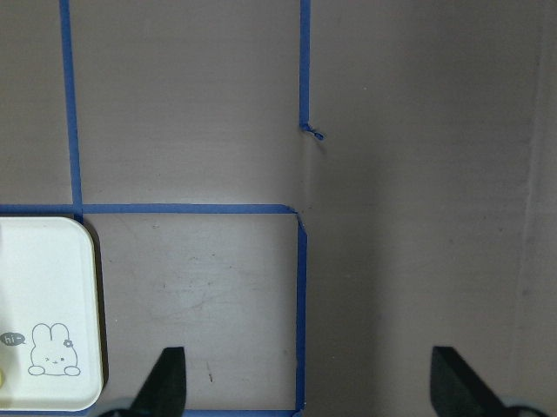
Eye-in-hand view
Give me the depth of point [312, 376]. Answer in m. Reply in plain English.
Answer:
0.458 metres from the camera.
Find the distance between point [187, 81] and the camera. Answer in m. Reply in plain English.
Answer:
About 0.410 metres.
I want to know how far point [291, 84] is from the camera. Answer in m. Reply in plain English.
Answer:
Approximately 0.410 metres.
Could you work out the distance between point [30, 140] and point [109, 228]? Answer in m. Reply in plain English.
Answer:
About 0.121 metres, straight-line.
How much distance separates the camera from point [30, 140]? Answer in m. Reply in plain English.
Answer:
0.419 metres.
How far back from the lens is point [109, 228]? Answer in m. Reply in plain English.
Answer:
I'd say 0.433 metres.
Measure point [291, 84] to point [298, 306], straight line. Answer in m. Reply in plain English.
Answer:
Around 0.237 metres, point to point.
